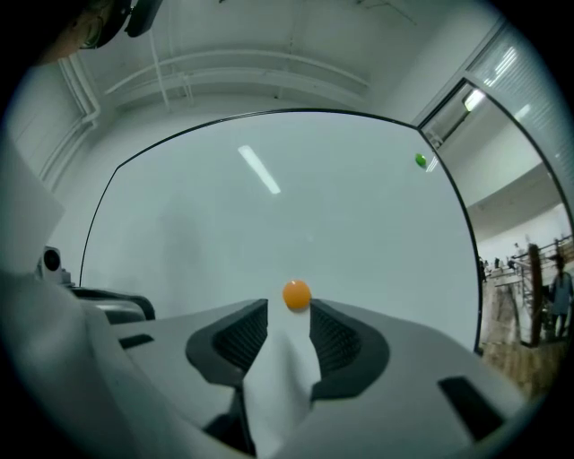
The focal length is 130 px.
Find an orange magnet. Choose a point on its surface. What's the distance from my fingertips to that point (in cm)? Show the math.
Where the fingertips would meet: pixel (280, 294), depth ≈ 10.7 cm
Orange magnet: pixel (296, 295), depth ≈ 13.7 cm
Forward = object depth − fingertip depth = 13.7 − 10.7 = 3.0 cm
Right of the fingertips ≈ 1.6 cm
Down from the fingertips ≈ 1.7 cm
Total distance = √(forward² + right² + down²) = √(3.0² + 1.6² + 1.7²) = 3.8 cm
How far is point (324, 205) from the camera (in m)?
0.17
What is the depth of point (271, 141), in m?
0.23
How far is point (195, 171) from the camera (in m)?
0.21
